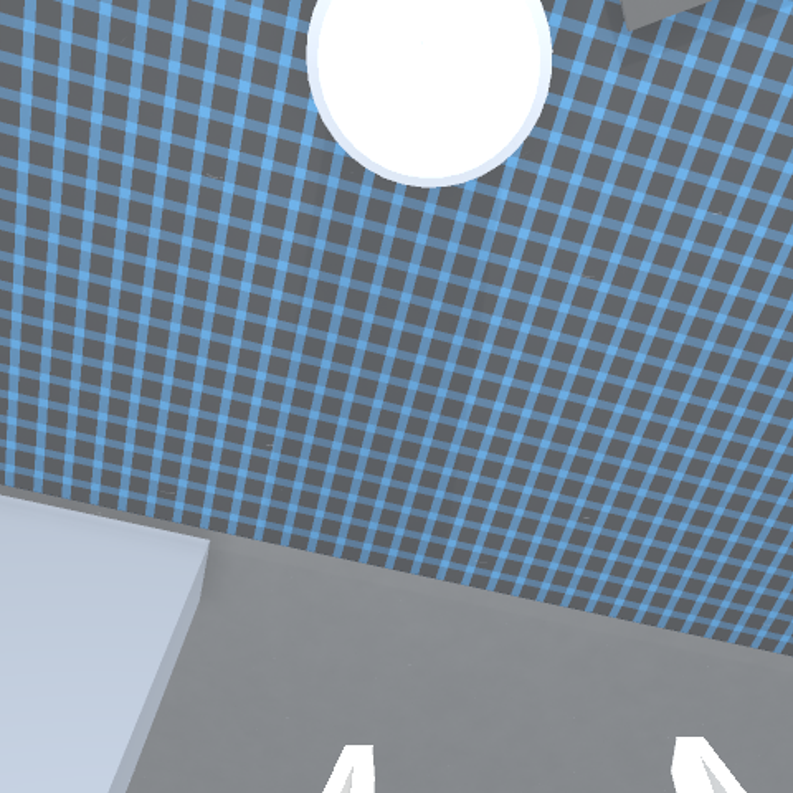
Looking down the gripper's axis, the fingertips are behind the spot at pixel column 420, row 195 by 30.8 centimeters.
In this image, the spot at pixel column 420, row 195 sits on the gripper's left.
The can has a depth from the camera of 25.8 centimeters.
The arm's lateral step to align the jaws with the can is 1.1 centimeters left.
